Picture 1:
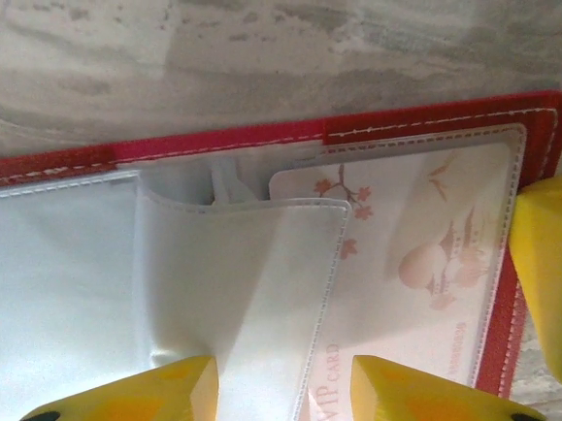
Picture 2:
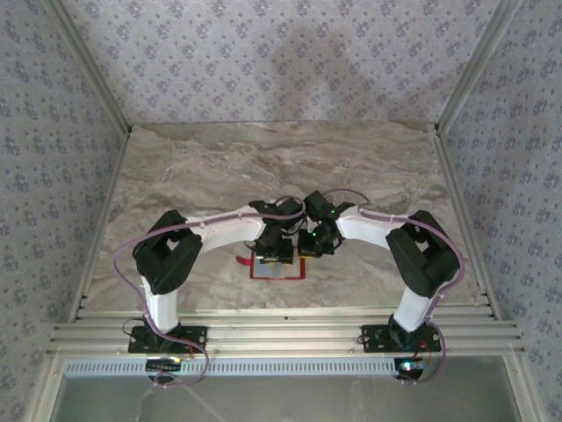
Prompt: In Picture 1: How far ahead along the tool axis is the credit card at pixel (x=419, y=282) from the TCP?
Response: 1.5 cm.

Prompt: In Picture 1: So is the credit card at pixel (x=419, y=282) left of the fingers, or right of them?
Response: Right.

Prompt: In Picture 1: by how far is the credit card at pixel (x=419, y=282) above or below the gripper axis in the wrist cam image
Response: 1.7 cm up.

